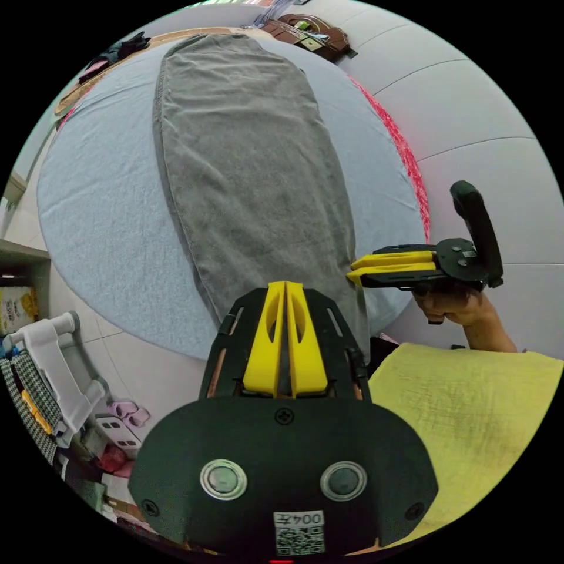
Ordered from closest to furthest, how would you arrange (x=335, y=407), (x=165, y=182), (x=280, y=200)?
1. (x=335, y=407)
2. (x=165, y=182)
3. (x=280, y=200)

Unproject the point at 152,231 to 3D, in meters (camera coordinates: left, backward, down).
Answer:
(0.190, -0.186, -0.081)

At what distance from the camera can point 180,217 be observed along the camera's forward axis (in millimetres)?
204

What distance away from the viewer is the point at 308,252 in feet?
0.989

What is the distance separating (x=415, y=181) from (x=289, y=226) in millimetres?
953

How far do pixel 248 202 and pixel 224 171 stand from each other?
0.067 metres

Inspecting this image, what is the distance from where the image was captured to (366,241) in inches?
15.15

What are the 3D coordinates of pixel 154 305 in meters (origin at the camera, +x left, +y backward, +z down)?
(0.185, -0.194, 0.026)

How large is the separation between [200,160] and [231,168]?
2.15 inches

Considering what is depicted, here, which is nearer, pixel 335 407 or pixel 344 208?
pixel 335 407

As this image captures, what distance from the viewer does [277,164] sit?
0.256m

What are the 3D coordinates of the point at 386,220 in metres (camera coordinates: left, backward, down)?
(-0.324, -0.438, -0.212)

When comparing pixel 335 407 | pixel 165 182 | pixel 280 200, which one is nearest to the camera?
pixel 335 407

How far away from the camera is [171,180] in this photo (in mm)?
179

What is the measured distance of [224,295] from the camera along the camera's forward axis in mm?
234

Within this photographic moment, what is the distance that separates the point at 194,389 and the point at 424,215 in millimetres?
1158

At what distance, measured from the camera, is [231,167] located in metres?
0.222

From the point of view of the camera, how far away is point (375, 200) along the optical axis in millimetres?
414

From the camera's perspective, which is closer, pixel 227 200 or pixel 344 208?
pixel 227 200

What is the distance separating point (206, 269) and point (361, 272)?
287mm

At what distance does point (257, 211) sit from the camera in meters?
0.257

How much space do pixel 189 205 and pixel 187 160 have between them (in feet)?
0.247
